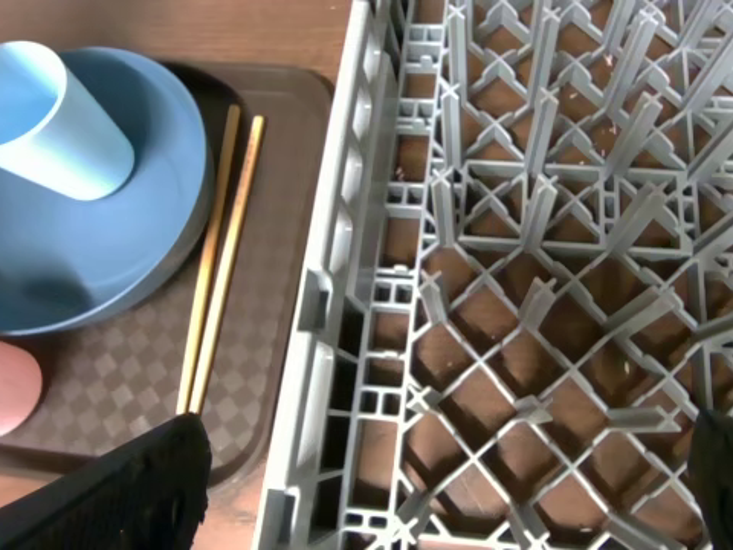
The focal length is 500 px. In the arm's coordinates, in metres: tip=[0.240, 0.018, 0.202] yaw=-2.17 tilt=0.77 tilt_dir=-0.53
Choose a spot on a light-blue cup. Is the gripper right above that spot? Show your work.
Light-blue cup: at (37, 129)
Going straight down, the gripper lands at: (463, 450)
Gap right in the picture ~ -0.231 m
Gap up in the picture ~ 0.164 m
Picture right, in the arm's axes = (cos(yaw), sin(yaw)) = (cos(-2.17), sin(-2.17)) = (-0.564, -0.826)
Picture up, in the arm's axes = (-sin(yaw), cos(yaw)) = (0.826, -0.564)
Move = gap right * picture right + gap up * picture up = -0.231 * (-0.564, -0.826) + 0.164 * (0.826, -0.564) = (0.266, 0.098) m
Goal = tip + move = (0.240, 0.018) + (0.266, 0.098) = (0.506, 0.116) m
Length of the move = sqrt(0.266**2 + 0.098**2) = 0.283 m
Lined up (within 0.02 m)? 0.283 >= 0.02, so no
